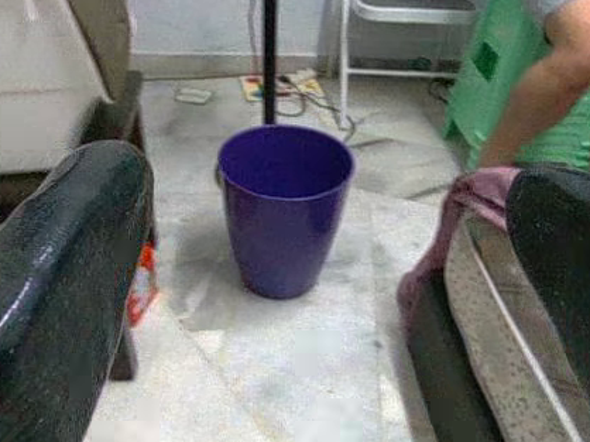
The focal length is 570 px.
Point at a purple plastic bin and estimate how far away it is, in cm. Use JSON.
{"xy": [274, 223], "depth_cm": 99.6}
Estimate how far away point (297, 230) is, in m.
1.01
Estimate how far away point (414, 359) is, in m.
1.02
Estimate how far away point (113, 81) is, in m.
0.75
